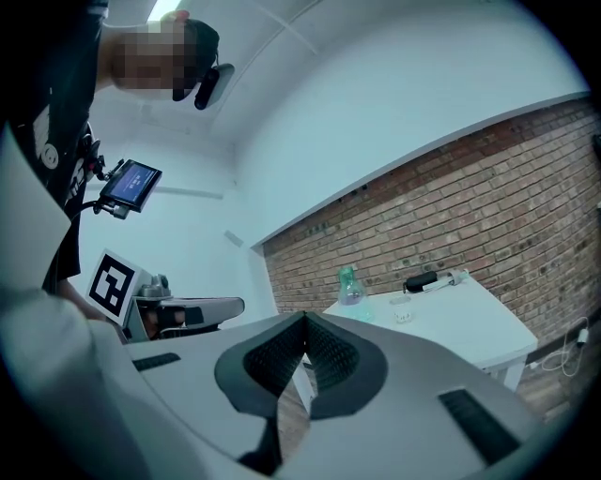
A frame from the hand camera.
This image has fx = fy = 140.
> Please determine how far apart the spot at pixel [345, 322] and the spot at pixel [218, 272] are. Answer in centimeters.
154.9 centimetres.
> what depth is the spot at pixel [429, 283] at
Answer in centimeters.
52.4 centimetres.
> What's the z-distance of the spot at pixel [324, 178] from the camera in centimeters?
87.5 centimetres.
> Is the spot at pixel [384, 219] farther from the camera than the spot at pixel [345, 322], or is it the other way around?
The spot at pixel [384, 219].
> Does the spot at pixel [380, 169] or the spot at pixel [218, 272] sit farther from the camera?
The spot at pixel [218, 272].
> depth from camera for the spot at pixel [276, 268]
Answer in centimeters.
145.4 centimetres.
